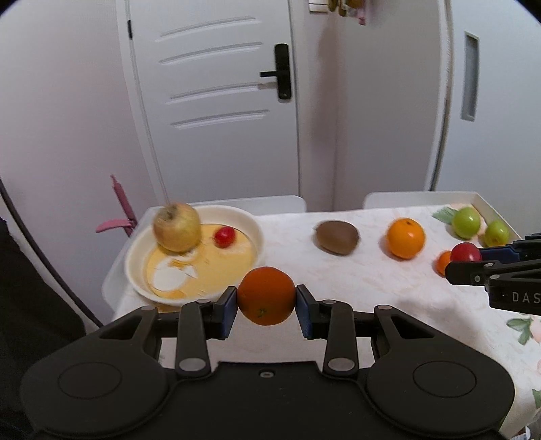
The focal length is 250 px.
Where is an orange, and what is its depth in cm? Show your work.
Location: (265, 293)
Opposite edges: (242, 280), (291, 311)
Size in pixels = sqrt((291 - 242)**2 + (311 - 280)**2) = 58 px
Physical size ~ 3.2 cm
Depth = focal length * physical size / size in pixels = 250 * 3.2 / 58 = 13.8 cm
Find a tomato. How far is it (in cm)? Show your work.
Location: (224, 236)
Opposite edges: (213, 237), (235, 237)
Size in pixels = 235 - 213 = 22 px
Physical size ~ 3.2 cm
Depth = focal length * physical size / size in pixels = 250 * 3.2 / 22 = 36.4 cm
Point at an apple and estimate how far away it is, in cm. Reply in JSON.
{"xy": [466, 220], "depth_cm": 32.1}
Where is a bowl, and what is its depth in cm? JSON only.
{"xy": [218, 214], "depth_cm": 40.4}
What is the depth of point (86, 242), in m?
0.748
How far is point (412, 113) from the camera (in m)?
0.462
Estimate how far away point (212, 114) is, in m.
1.103
